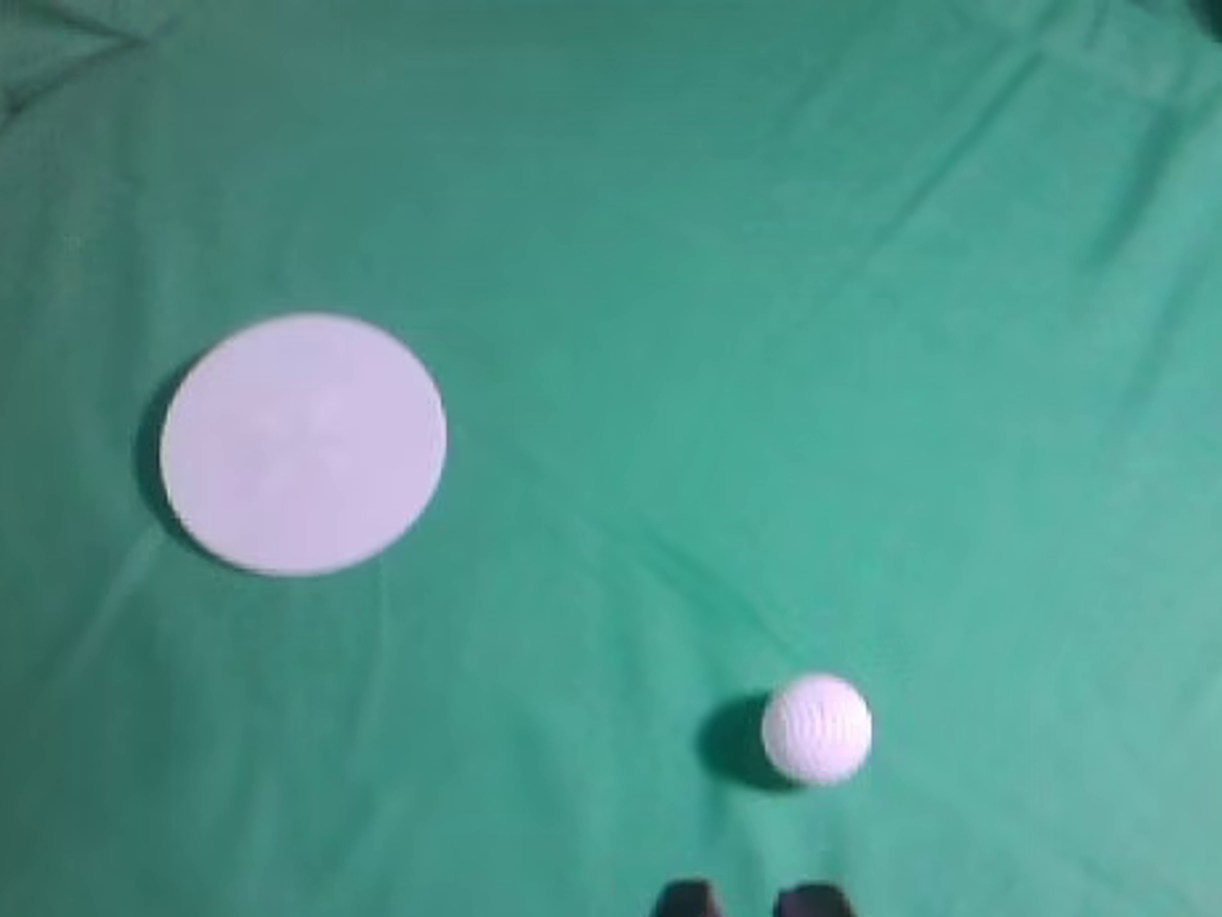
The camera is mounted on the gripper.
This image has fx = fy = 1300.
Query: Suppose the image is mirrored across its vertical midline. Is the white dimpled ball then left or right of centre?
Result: left
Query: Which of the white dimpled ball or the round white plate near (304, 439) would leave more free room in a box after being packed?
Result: the white dimpled ball
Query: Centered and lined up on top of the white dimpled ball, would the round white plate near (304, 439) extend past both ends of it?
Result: yes
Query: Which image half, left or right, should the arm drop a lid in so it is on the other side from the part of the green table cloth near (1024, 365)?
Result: left
